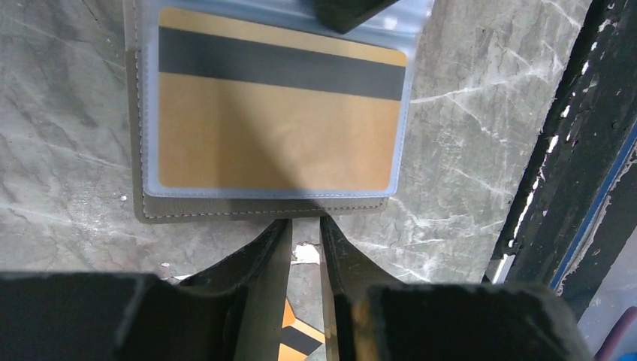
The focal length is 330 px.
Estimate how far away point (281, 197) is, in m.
0.117
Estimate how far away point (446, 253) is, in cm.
19.8
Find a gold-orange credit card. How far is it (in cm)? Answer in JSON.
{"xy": [279, 97], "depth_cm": 10.7}
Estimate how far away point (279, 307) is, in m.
0.119
